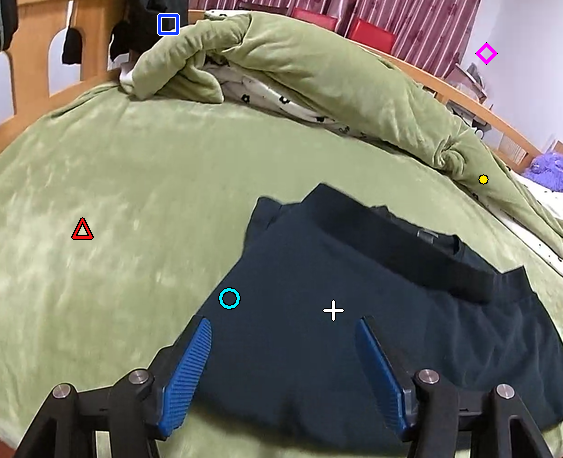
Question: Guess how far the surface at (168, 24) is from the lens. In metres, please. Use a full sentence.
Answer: From where the picture was taken, the surface at (168, 24) is about 0.572 metres away.

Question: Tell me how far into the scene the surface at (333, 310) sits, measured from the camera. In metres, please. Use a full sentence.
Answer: From the look of it, the surface at (333, 310) is 0.247 metres from the camera.

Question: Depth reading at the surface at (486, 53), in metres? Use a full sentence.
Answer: The z-distance from the camera to the surface at (486, 53) is 1.675 metres.

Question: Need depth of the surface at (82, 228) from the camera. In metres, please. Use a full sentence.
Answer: Looking through the camera, the surface at (82, 228) is about 0.273 metres away.

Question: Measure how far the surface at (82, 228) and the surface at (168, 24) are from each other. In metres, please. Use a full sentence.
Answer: The distance separating the surface at (82, 228) and the surface at (168, 24) is roughly 0.636 metres.

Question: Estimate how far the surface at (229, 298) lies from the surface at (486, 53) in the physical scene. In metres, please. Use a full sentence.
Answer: The distance from the surface at (486, 53) to the surface at (229, 298) is 2.934 metres.

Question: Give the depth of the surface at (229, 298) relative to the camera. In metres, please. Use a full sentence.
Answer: The photo places the surface at (229, 298) at a depth of 0.224 metres.

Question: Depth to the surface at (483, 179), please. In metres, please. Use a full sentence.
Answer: From the look of it, the surface at (483, 179) is 0.638 metres from the camera.

